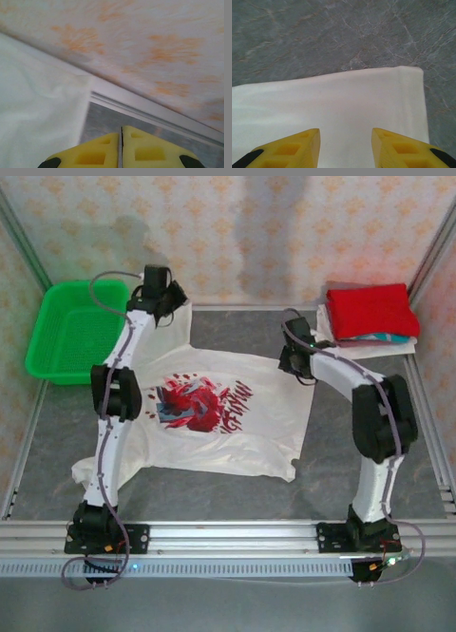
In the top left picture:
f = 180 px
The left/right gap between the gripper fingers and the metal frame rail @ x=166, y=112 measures 8 centimetres right.
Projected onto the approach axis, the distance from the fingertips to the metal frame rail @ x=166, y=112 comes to 17 centimetres.
